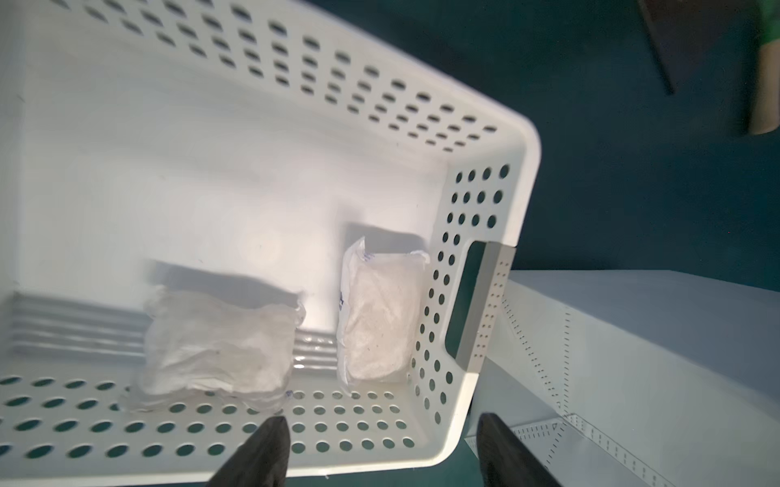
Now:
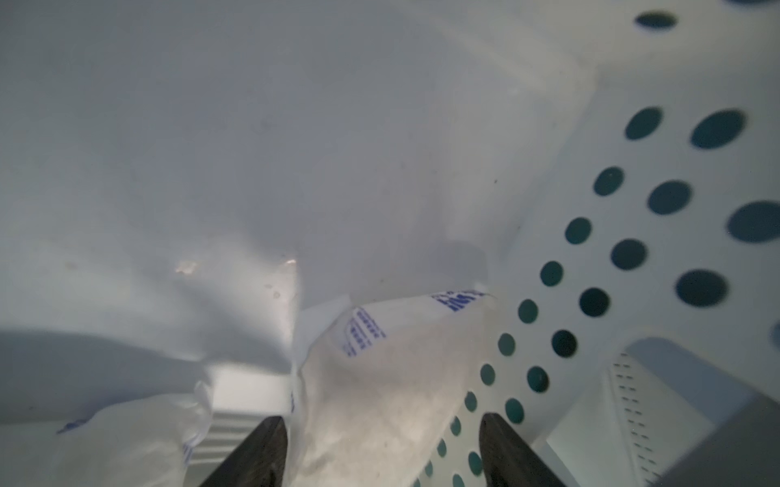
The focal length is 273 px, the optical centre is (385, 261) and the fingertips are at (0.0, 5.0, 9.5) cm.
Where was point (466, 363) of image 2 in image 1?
[415, 278]
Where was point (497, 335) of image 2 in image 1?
[432, 271]
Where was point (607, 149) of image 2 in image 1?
[452, 187]
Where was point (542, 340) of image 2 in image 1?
[445, 263]
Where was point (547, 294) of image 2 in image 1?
[445, 245]
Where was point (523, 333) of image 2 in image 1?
[440, 266]
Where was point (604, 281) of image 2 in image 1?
[458, 231]
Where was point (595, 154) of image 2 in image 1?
[449, 190]
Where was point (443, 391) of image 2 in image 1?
[406, 288]
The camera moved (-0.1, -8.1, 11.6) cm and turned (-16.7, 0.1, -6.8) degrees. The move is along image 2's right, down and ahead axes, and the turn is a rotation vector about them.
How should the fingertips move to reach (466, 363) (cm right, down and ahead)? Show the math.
In image 1: (415, 278)
Lens distortion: small
Corrected for the turn = (415, 278) rotated by (16.7, -0.1, 6.8) degrees = (418, 201)
Shift in y = 201 - 363 = -162 px
Pixels from centre = 201 - 261 = -60 px
Depth = (focal length * move down - pixels from centre * move ahead) / shift = (273 * (-8.1) - (-60) * 11.6) / (-162) = (-2211.3 - (-696)) / (-162) = -1515.3 / (-162) = 9.4 cm
Right of the camera ≈ 2.8 cm
Down from the camera ≈ 3.3 cm
From the fingertips = (right, down, depth) - fingertips = (2.8, 3.3, 9.4) - (0.0, 5.0, 9.5) = (2.8, -1.7, -0.1) cm
Between the fingers? maybe
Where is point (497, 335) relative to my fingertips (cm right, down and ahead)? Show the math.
In image 1: (432, 271)
Lens distortion: small
Corrected for the turn = (432, 271) rotated by (16.7, -0.1, 6.8) degrees = (436, 196)
Shift in y = 196 - 335 = -139 px
Pixels from centre = 196 - 261 = -65 px
Depth = (focal length * move down - pixels from centre * move ahead) / shift = (273 * (-8.1) - (-65) * 11.6) / (-139) = (-2211.3 - (-754)) / (-139) = -1457.3 / (-139) = 10.5 cm
Right of the camera ≈ 4.3 cm
Down from the camera ≈ 2.6 cm
From the fingertips = (right, down, depth) - fingertips = (4.3, 2.6, 10.5) - (0.0, 5.0, 9.5) = (4.3, -2.4, 1.0) cm
Between the fingers? no
